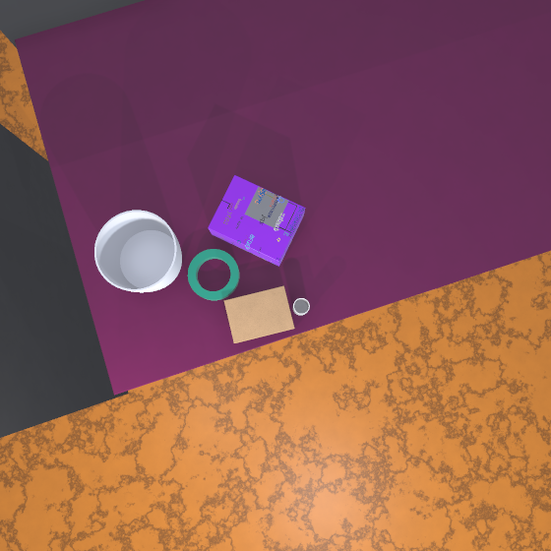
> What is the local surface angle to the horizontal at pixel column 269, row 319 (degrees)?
0 degrees
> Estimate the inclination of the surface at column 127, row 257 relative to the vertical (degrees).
90 degrees
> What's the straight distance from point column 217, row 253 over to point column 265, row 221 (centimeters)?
13 centimetres
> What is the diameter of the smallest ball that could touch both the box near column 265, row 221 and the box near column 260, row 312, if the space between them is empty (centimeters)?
5 centimetres
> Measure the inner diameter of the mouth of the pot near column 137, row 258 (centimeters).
16 centimetres
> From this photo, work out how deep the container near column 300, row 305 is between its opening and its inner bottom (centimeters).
4 centimetres
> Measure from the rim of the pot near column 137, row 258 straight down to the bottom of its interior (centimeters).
12 centimetres
